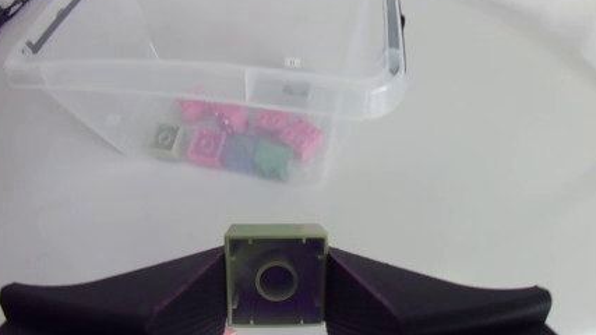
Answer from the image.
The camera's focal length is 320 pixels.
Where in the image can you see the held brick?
(x=275, y=267)
